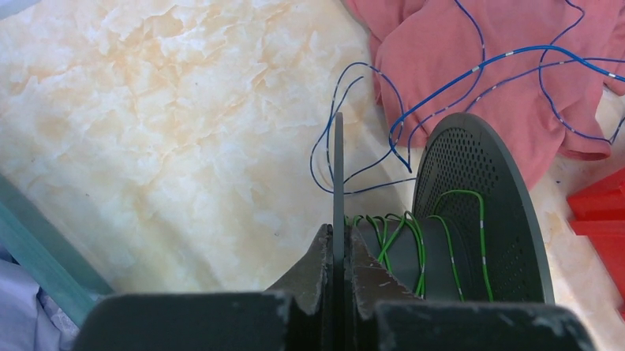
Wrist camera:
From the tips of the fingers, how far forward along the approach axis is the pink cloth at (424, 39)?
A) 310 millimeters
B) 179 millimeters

B

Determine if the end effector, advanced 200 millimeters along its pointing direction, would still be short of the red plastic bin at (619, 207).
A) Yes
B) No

B

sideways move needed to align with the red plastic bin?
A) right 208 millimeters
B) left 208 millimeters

A

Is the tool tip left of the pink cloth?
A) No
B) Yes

B

